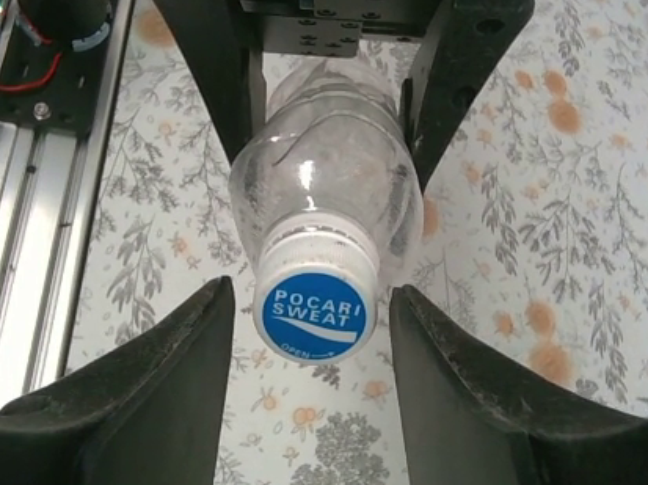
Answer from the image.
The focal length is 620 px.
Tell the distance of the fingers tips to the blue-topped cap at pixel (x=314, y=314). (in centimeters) Approx. 0.7 cm
